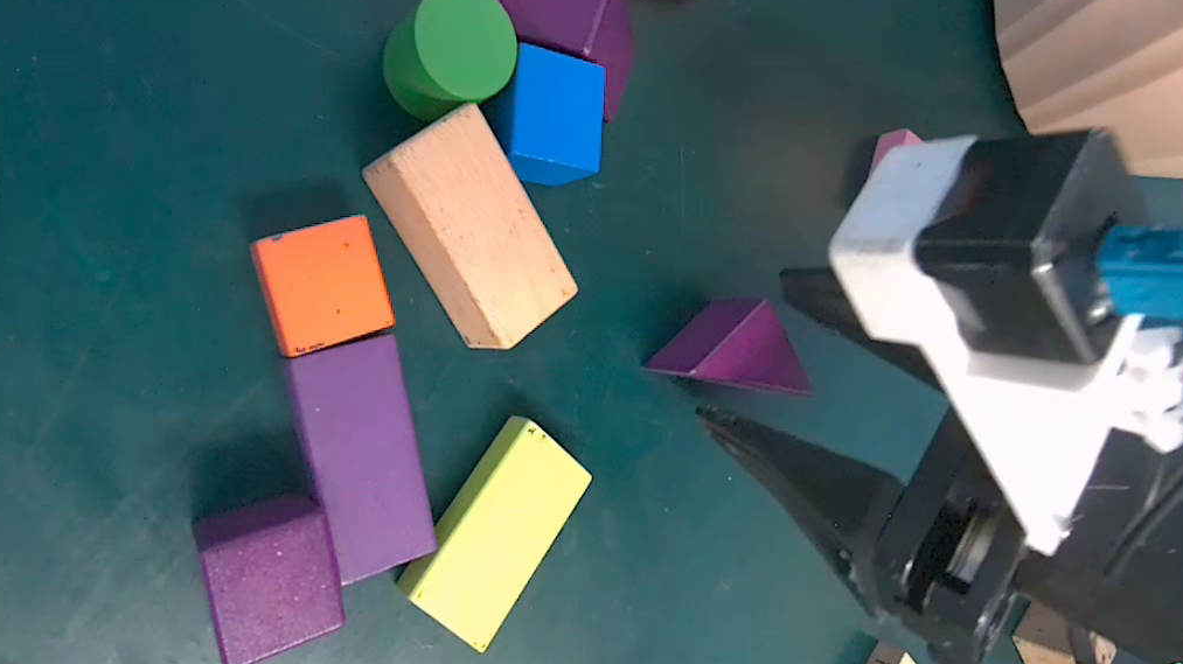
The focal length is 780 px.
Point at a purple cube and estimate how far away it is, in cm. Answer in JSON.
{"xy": [348, 383], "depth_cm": 21.2}
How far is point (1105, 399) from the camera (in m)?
0.15
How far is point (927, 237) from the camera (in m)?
0.14
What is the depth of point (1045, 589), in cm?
19.4
